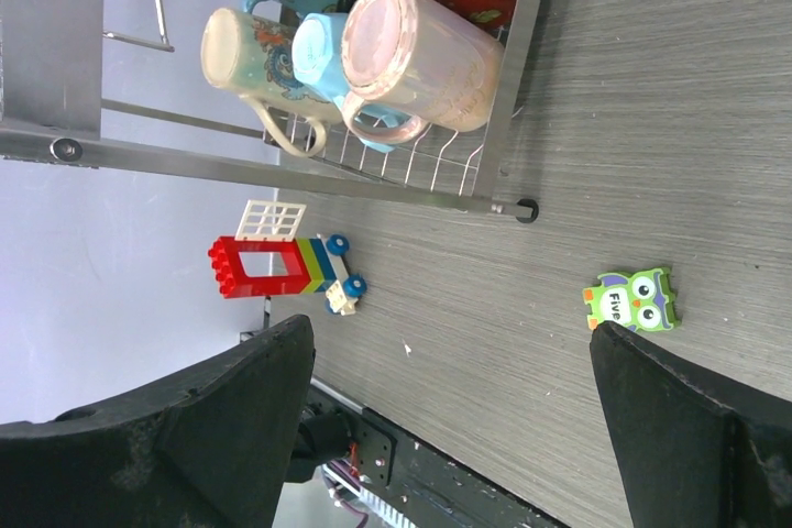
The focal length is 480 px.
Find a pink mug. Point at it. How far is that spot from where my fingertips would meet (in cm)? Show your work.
Where the fingertips would meet: at (451, 327), depth ≈ 14.9 cm
Pink mug: at (422, 59), depth ≈ 33.9 cm
Ahead = object depth - fingertip depth = 33.9 - 14.9 = 19.0 cm
Right of the fingertips ≈ -2.4 cm
Down from the fingertips ≈ -16.8 cm
Straight-line distance = √(ahead² + right² + down²) = √(19.0² + (-2.4)² + (-16.8)²) = 25.5 cm
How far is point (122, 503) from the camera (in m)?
0.06
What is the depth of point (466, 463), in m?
0.52
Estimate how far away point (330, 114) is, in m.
0.54
